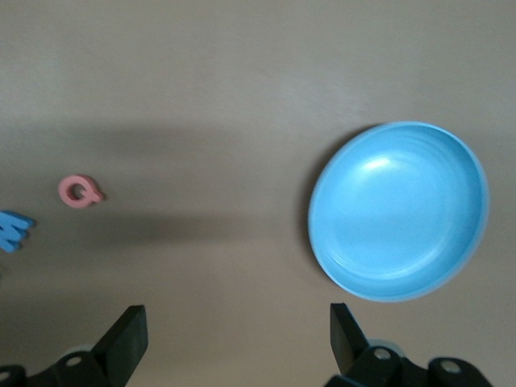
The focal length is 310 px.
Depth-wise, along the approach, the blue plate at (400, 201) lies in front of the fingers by 190 mm.
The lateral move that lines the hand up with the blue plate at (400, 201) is 171 mm right.
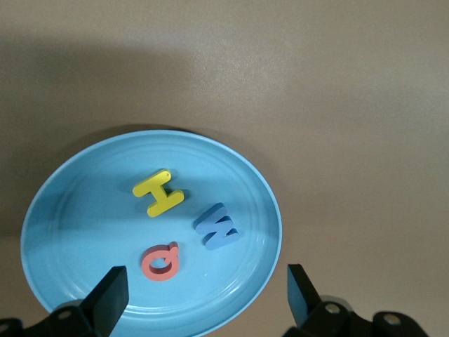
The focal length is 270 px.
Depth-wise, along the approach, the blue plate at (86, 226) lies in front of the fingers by 54 mm.
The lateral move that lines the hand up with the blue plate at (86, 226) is 100 mm left.
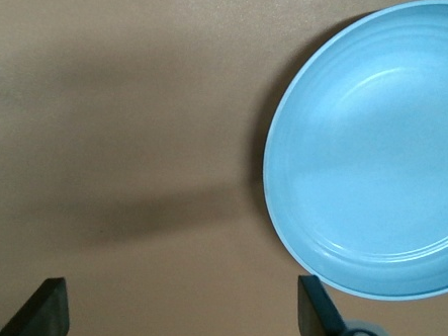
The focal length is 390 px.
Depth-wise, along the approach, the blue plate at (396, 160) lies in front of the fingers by 106 mm.
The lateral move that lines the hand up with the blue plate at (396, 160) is 140 mm right.
